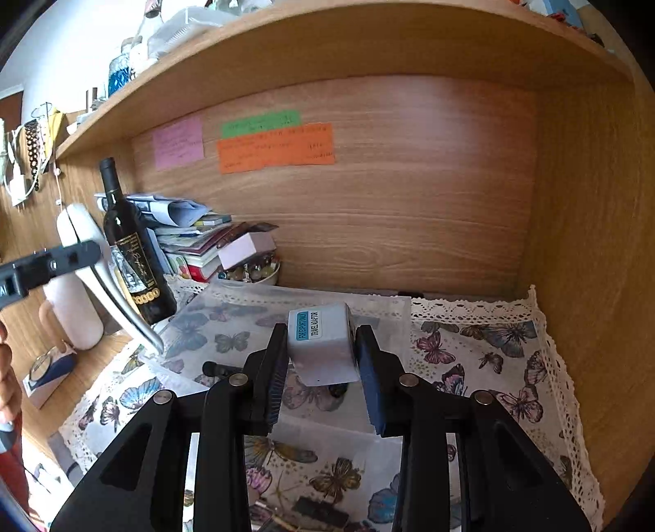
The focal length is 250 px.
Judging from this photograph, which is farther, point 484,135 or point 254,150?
point 254,150

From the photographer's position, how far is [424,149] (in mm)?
300

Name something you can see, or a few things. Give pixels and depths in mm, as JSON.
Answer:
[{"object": "small grey-white travel adapter", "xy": [321, 342], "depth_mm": 107}, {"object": "orange note", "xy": [276, 147], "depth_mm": 356}, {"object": "green note", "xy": [261, 124], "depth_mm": 339}, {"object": "pink note", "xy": [179, 142], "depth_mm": 384}, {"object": "dark wine bottle", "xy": [133, 254], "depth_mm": 307}]

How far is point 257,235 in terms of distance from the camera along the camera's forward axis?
0.393 meters

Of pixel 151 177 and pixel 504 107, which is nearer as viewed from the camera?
pixel 504 107

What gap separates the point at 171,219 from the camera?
0.342 meters

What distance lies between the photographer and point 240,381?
0.075 metres

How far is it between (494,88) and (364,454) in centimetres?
45.9

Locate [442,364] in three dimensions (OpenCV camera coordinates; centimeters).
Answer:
(14.0, 10.9, 25.7)

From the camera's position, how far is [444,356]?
0.267 metres

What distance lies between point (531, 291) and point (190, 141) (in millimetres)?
607

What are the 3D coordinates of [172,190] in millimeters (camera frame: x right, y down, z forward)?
(-313, -169, 445)

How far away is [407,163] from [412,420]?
33.6 centimetres

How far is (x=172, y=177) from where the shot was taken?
16.92 inches

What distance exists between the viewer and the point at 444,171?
0.307 metres

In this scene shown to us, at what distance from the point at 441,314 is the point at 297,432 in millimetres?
243

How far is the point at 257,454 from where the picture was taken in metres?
0.183
